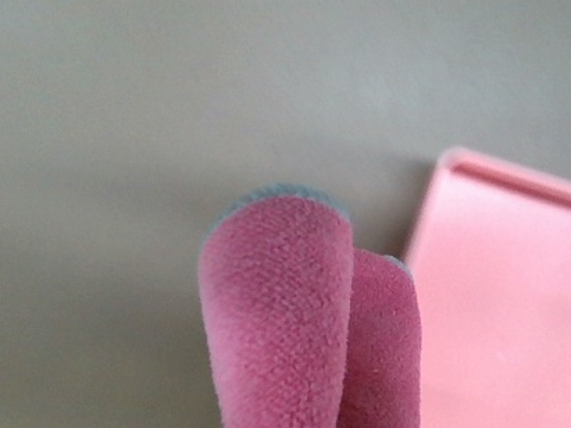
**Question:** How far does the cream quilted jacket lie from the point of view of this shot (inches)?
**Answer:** I'd need a view that shows the cream quilted jacket, and this one doesn't.

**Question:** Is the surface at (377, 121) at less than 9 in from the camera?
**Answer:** No

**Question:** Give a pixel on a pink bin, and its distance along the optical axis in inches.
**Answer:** (553, 388), 17.7 in

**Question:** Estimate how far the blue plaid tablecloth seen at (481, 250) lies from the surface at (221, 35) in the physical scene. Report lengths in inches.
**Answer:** I can't tell, because I don't see any blue plaid tablecloth.

